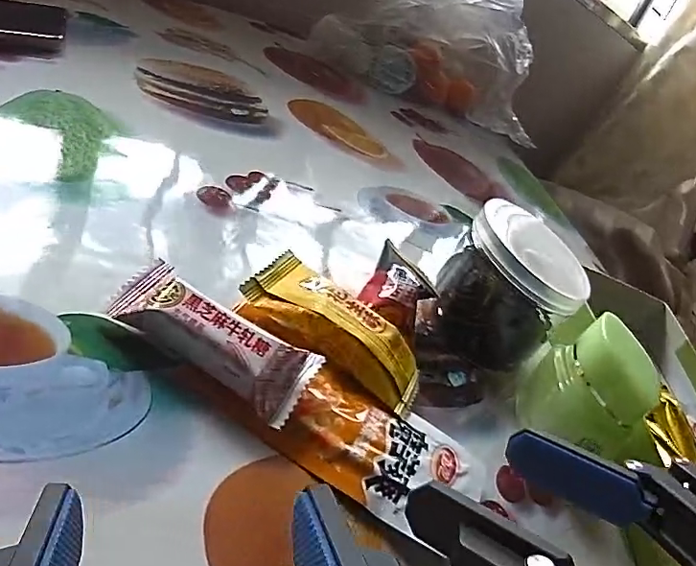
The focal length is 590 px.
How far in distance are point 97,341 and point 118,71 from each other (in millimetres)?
230

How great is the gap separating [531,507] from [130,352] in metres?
0.183

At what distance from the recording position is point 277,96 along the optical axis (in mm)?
425

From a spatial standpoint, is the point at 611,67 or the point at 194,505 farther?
the point at 611,67

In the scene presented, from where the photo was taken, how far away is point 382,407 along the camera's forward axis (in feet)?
0.741

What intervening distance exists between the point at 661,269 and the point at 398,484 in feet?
2.272

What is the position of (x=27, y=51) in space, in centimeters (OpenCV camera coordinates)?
(-19.3, -15.6, 31.6)

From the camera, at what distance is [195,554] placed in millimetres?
153

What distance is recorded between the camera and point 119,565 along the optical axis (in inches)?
5.47

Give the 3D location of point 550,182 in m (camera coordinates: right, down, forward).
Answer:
(0.300, -0.146, 0.815)

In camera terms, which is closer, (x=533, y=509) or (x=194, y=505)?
(x=194, y=505)

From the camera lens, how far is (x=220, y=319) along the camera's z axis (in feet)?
0.650

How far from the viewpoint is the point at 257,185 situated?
1.030 feet

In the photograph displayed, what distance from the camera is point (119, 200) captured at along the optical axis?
0.249 meters

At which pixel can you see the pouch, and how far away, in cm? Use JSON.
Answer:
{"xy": [355, 432], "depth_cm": 20.8}

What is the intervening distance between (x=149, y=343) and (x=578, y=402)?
185 mm

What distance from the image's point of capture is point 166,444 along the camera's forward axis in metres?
0.174

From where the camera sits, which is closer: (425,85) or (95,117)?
(95,117)
